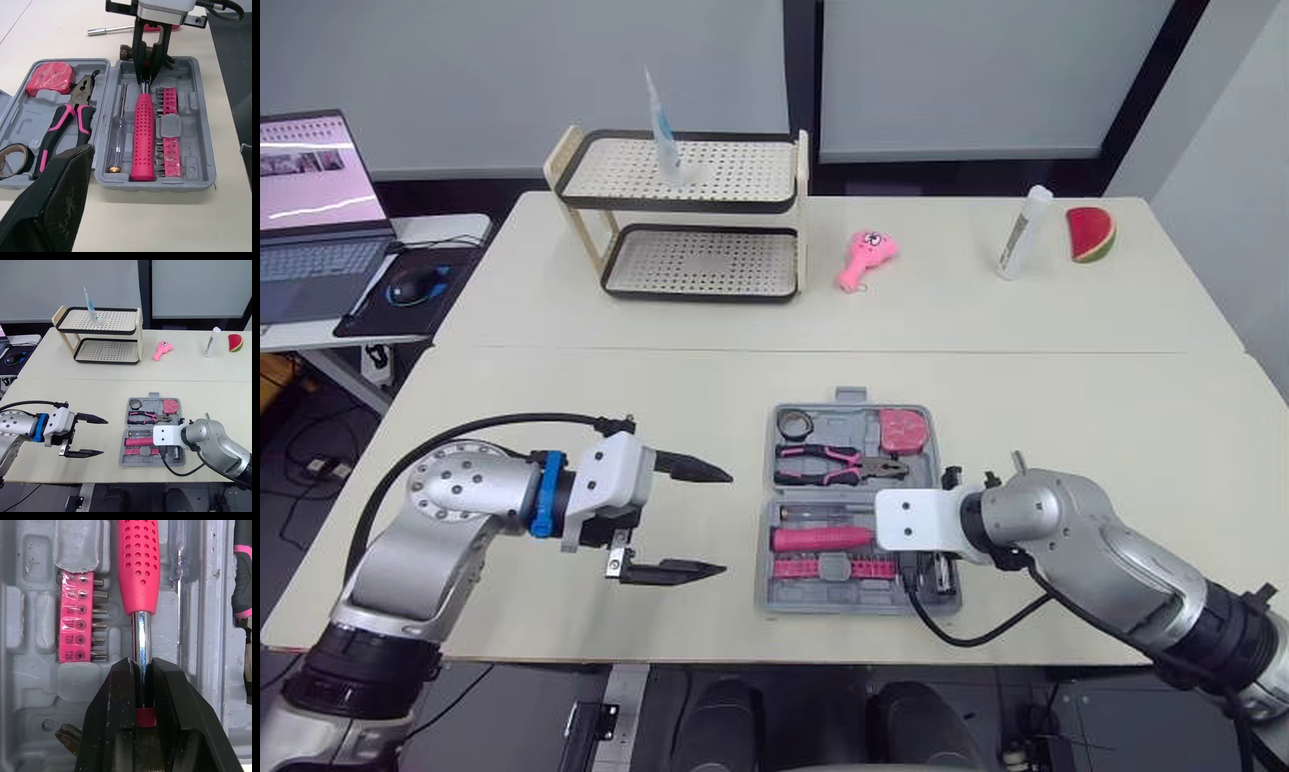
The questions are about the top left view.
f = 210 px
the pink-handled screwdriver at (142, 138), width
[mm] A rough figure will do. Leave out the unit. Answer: 22
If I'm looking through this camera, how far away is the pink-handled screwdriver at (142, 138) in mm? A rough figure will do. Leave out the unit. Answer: 234
